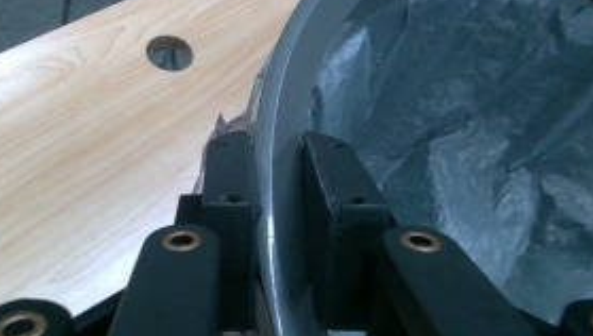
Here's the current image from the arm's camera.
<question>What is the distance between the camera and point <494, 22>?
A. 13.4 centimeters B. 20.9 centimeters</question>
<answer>B</answer>
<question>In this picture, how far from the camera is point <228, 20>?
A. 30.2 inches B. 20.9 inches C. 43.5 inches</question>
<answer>B</answer>
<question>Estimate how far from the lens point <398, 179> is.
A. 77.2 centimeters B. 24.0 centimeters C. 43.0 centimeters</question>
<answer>B</answer>
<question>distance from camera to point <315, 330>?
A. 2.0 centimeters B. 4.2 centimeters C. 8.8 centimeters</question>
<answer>C</answer>
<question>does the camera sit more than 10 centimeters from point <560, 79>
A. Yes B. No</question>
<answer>A</answer>
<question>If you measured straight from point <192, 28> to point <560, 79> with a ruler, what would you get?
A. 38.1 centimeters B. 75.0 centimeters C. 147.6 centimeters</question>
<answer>A</answer>
